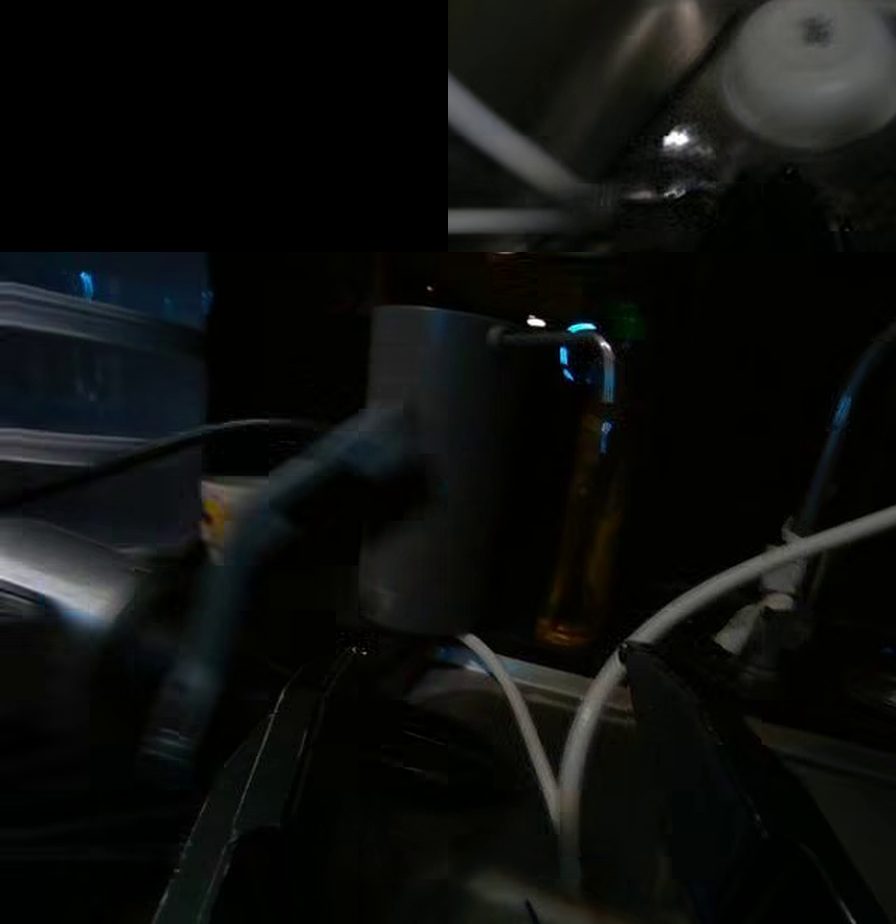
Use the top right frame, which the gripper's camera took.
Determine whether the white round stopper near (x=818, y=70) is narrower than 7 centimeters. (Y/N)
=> N
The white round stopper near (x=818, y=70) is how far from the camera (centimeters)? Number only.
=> 44.6
